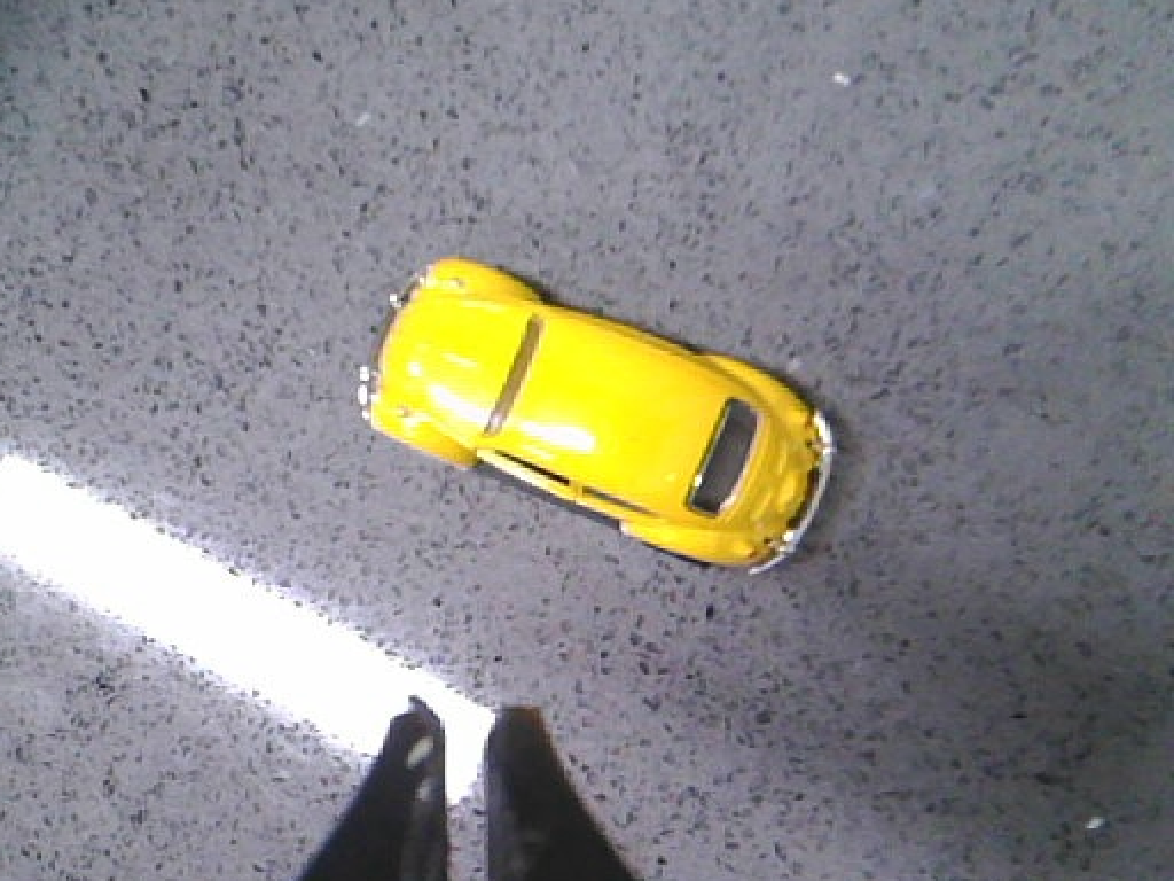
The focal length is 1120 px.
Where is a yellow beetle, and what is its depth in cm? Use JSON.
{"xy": [656, 434], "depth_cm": 24.4}
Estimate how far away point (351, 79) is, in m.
0.303
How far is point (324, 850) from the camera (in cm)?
8.6
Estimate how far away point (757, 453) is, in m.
0.251
